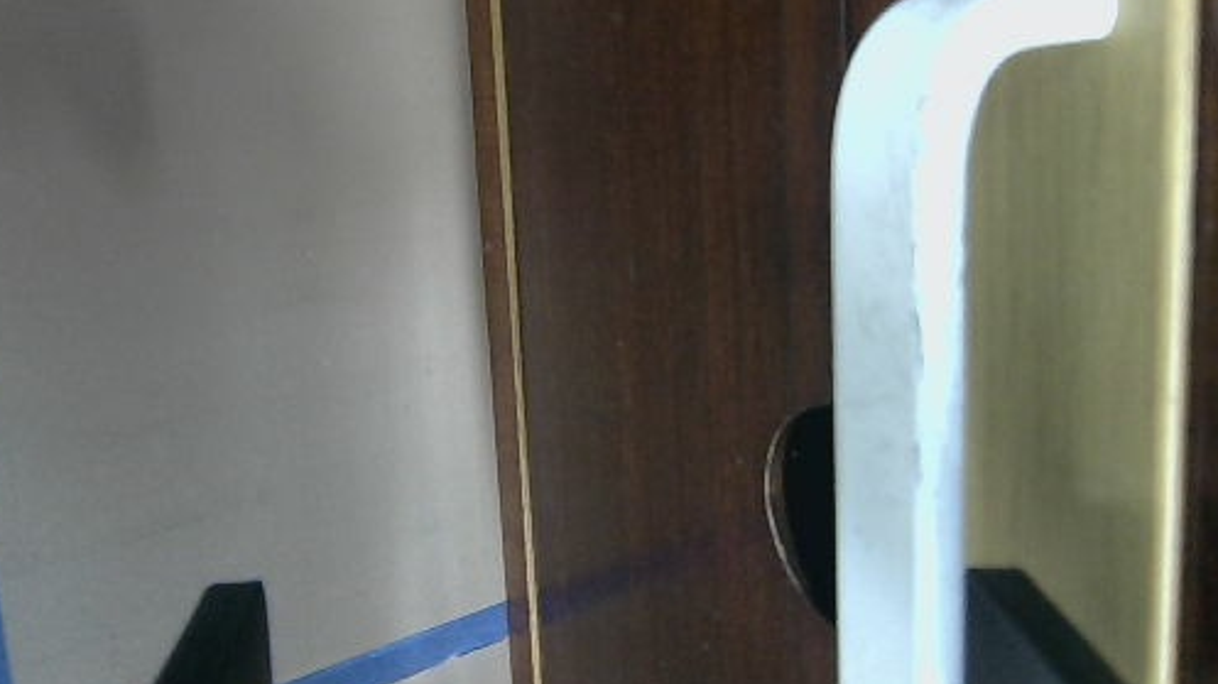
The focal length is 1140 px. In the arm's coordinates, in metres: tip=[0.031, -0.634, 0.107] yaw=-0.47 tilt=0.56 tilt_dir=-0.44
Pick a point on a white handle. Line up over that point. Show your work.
White handle: at (922, 67)
Where the gripper would land: (314, 413)
Error right in the image ≈ 0.008 m
Error up in the image ≈ 0.074 m
Image right, in the arm's axes = (cos(yaw), sin(yaw)) = (cos(-0.47), sin(-0.47)) = (0.892, -0.453)
Image up, in the arm's axes = (-sin(yaw), cos(yaw)) = (0.453, 0.892)
Move = error right · image right + error up · image up = 0.008 · (0.892, -0.453) + 0.074 · (0.453, 0.892) = (0.041, 0.062) m
Goal = tip + move = (0.031, -0.634) + (0.041, 0.062) = (0.072, -0.572) m
Length of the move = √(0.041² + 0.062²) = 0.074 m
Lined up before the move (within 0.02 m)? 0.074 ≥ 0.02, so no
